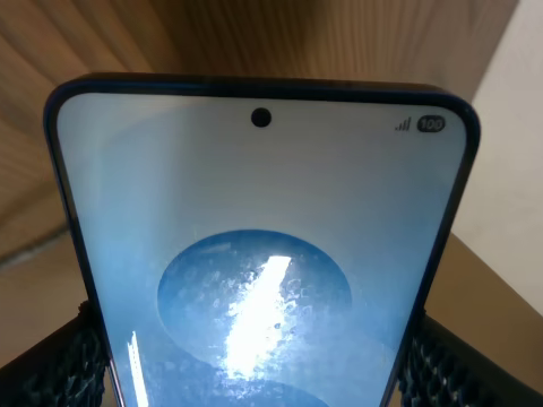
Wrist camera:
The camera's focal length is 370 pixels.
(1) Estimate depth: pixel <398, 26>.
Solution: about 24.6 cm
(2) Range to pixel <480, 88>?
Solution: about 47.8 cm
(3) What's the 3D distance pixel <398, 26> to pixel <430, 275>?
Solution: about 22.0 cm
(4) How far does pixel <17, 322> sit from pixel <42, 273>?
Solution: about 5.3 cm
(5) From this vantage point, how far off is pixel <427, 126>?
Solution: about 6.3 cm
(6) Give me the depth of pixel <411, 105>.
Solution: about 6.1 cm
